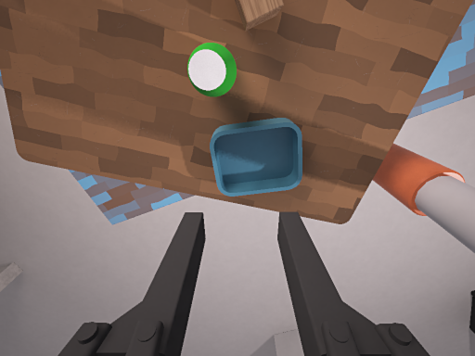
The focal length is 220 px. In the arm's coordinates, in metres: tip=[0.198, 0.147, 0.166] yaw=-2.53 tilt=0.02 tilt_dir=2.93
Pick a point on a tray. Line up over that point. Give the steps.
Tray: at (257, 157)
Where the gripper would land: (238, 129)
Offset right in the picture ~ 0.031 m
Offset up in the picture ~ -0.052 m
Picture right, in the arm's axes = (cos(yaw), sin(yaw)) = (cos(-2.53), sin(-2.53)) = (-0.819, -0.574)
Picture up, in the arm's axes = (-sin(yaw), cos(yaw)) = (0.574, -0.819)
Move = offset right * picture right + offset up * picture up = 0.031 * (-0.819, -0.574) + (-0.052) * (0.574, -0.819) = (-0.055, 0.025) m
Target = tip + move = (0.198, 0.147) + (-0.055, 0.025) = (0.143, 0.172) m
Distance to move = sqrt((-0.055)**2 + 0.025**2) = 0.060 m
Lined up before moving (within 0.02 m)? 0.060 >= 0.02, so no
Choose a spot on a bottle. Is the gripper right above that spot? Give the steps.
Bottle: at (211, 69)
Where the gripper would land: (238, 129)
Offset right in the picture ~ -0.022 m
Offset up in the picture ~ 0.074 m
Picture right, in the arm's axes = (cos(yaw), sin(yaw)) = (cos(-2.53), sin(-2.53)) = (-0.819, -0.574)
Picture up, in the arm's axes = (-sin(yaw), cos(yaw)) = (0.574, -0.819)
Move = offset right * picture right + offset up * picture up = -0.022 * (-0.819, -0.574) + 0.074 * (0.574, -0.819) = (0.060, -0.048) m
Target = tip + move = (0.198, 0.147) + (0.060, -0.048) = (0.258, 0.099) m
Distance to move = sqrt(0.060**2 + (-0.048)**2) = 0.077 m
Lined up (within 0.02 m)? 0.077 >= 0.02, so no
